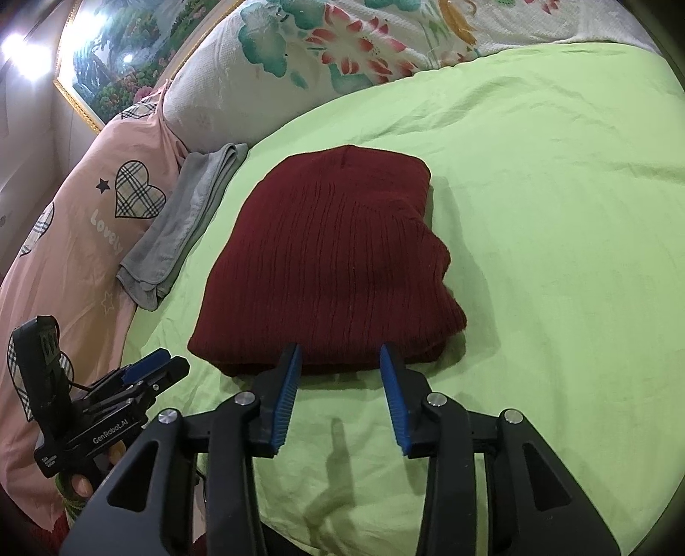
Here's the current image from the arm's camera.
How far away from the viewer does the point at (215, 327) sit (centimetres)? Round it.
19 cm
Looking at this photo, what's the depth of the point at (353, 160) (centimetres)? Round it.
26 cm
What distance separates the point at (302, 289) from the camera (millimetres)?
175 mm
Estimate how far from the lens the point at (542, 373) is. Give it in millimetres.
98 mm
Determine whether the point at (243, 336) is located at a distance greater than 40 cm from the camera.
no
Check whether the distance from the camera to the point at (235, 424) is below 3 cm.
no
